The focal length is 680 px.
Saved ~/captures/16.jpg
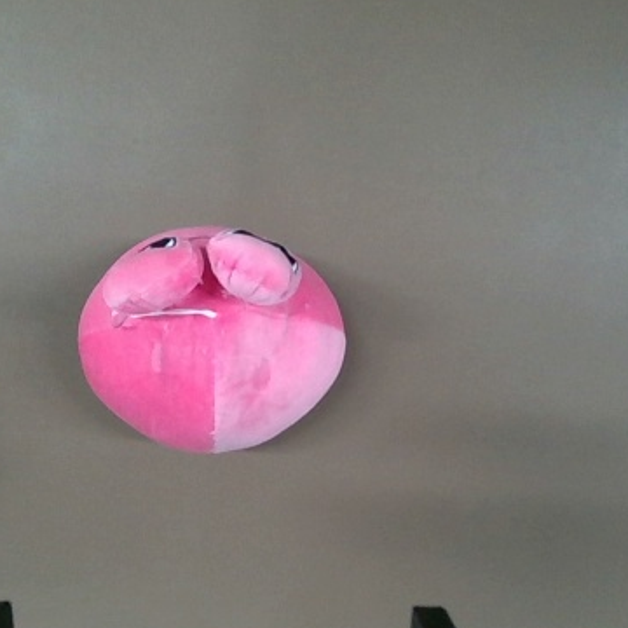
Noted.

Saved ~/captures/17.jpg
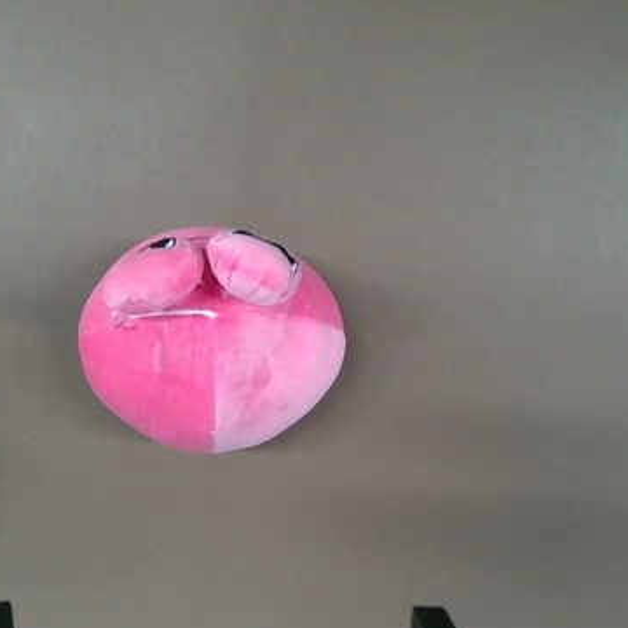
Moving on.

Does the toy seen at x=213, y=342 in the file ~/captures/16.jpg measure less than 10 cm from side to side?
No
